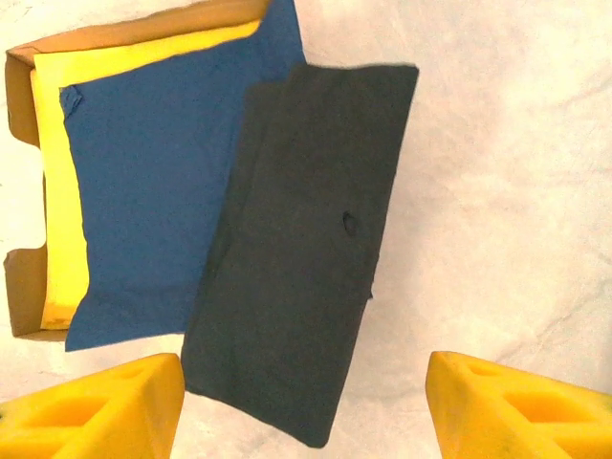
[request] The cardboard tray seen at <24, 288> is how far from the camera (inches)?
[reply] ~10.4 inches.
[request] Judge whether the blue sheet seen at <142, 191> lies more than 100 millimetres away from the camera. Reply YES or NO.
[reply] YES.
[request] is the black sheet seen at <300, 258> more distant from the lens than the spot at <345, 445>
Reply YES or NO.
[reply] NO.
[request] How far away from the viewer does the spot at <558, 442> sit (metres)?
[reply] ~0.057 metres.
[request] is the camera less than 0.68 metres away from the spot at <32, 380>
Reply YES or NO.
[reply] YES.
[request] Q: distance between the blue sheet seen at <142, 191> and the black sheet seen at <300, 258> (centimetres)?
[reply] ~13.6 centimetres.
